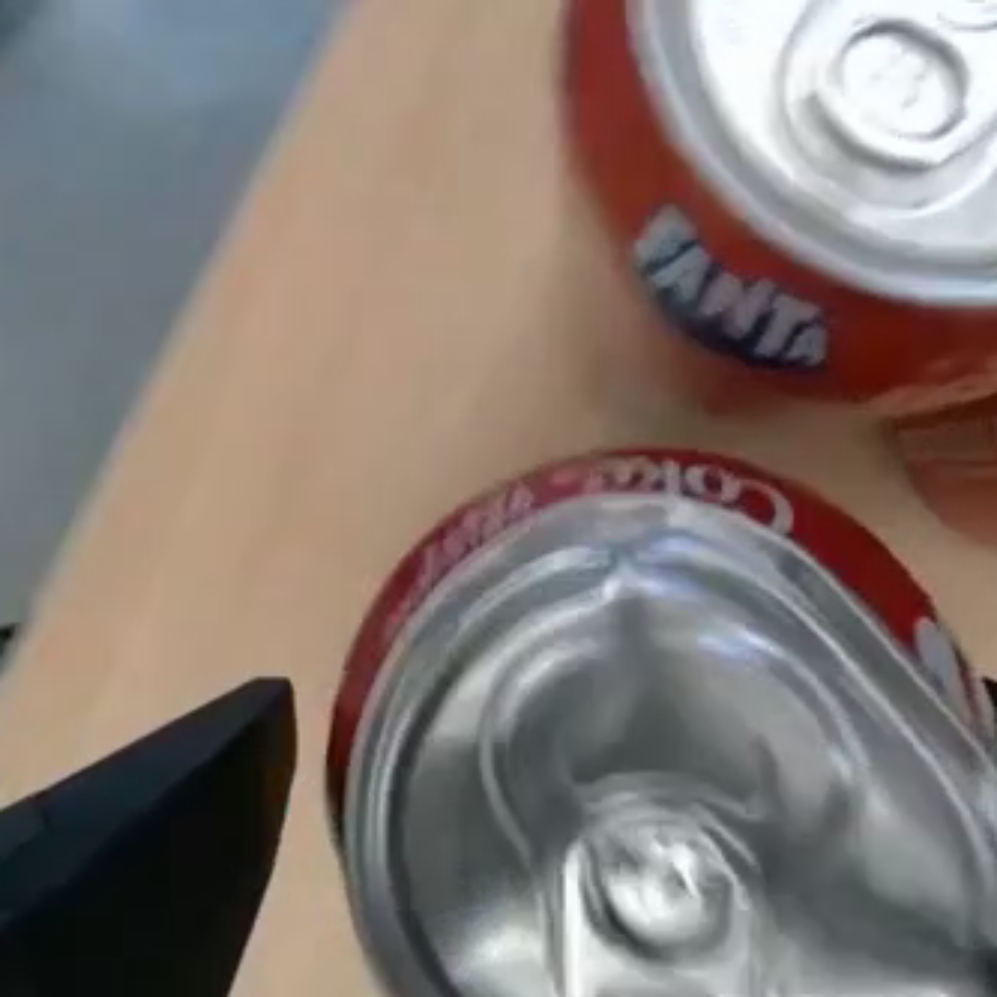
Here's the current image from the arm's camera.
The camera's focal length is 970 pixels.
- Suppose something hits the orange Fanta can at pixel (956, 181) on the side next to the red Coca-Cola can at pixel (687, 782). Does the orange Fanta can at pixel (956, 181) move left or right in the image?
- Right.
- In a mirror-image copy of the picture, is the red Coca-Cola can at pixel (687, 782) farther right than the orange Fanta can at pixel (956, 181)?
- Yes.
